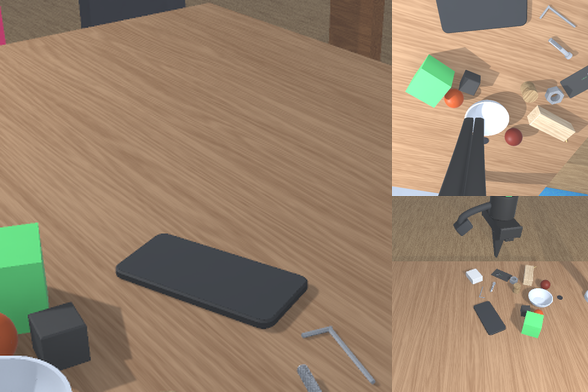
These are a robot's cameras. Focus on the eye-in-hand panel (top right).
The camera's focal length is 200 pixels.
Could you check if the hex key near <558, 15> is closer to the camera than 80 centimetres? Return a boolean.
True
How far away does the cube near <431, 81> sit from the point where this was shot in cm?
35.1 centimetres
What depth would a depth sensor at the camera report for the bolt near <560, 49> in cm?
37.8 centimetres
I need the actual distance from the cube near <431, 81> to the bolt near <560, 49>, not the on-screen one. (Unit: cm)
24.1 centimetres
